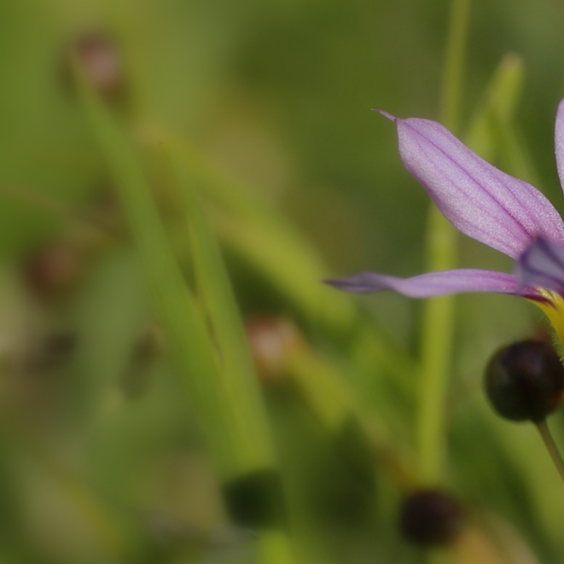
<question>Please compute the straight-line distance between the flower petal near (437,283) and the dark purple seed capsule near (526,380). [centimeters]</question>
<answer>Looks like 1.0 centimeters.</answer>
